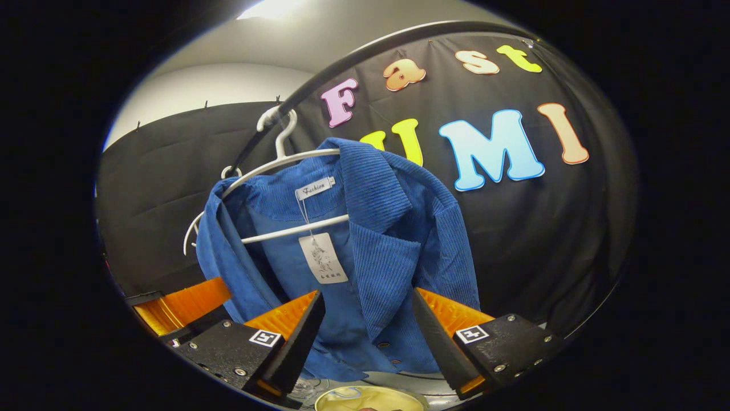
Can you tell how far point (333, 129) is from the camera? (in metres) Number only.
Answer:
0.997
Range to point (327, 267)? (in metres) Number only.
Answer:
0.246
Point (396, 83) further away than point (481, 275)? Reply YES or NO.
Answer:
YES.
